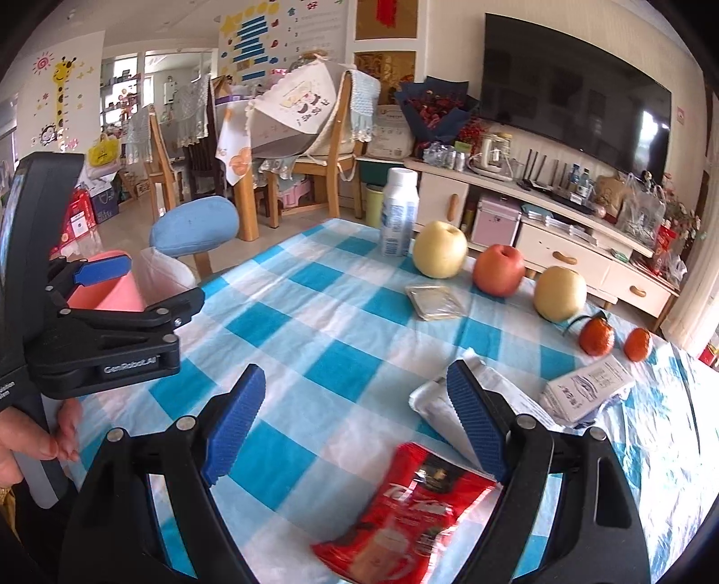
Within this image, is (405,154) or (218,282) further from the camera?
(405,154)

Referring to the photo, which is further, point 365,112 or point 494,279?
point 365,112

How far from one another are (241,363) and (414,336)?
0.18m

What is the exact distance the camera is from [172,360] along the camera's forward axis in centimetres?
10.7

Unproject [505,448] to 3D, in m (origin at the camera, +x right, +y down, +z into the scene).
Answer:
(0.043, 0.045, 0.062)

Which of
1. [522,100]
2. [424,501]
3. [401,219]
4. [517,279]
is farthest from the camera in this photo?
[522,100]

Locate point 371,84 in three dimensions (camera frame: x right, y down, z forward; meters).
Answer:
(0.084, -1.081, 1.126)

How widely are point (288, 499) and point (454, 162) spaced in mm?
1371

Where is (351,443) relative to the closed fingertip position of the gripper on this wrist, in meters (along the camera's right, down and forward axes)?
(-0.004, 0.079, 0.060)

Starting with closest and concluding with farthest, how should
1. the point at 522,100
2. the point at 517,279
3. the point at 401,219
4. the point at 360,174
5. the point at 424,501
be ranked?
the point at 424,501, the point at 517,279, the point at 401,219, the point at 522,100, the point at 360,174

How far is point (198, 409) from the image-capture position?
0.641 ft

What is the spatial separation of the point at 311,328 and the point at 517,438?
0.805ft

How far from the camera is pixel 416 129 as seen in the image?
4.054 ft

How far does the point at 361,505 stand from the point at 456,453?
0.09 meters

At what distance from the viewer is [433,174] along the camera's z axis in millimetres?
1224

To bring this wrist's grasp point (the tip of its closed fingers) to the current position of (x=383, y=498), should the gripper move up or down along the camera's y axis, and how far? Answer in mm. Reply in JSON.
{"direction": "down", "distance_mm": 98}

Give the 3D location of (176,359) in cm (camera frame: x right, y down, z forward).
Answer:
(-8.5, 3.2, 10.9)

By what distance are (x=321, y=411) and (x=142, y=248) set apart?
1841 millimetres

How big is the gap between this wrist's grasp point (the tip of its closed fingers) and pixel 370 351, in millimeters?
142

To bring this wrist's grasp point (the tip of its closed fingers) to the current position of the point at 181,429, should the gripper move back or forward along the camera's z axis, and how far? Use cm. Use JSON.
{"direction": "back", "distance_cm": 6.5}

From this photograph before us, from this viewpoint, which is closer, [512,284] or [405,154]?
[512,284]

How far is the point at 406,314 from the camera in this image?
0.32 metres

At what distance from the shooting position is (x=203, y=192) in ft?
4.94

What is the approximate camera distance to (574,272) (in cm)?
28.2

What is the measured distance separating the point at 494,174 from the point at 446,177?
0.825 ft

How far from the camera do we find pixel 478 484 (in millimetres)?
139

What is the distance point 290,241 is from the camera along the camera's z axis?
438mm
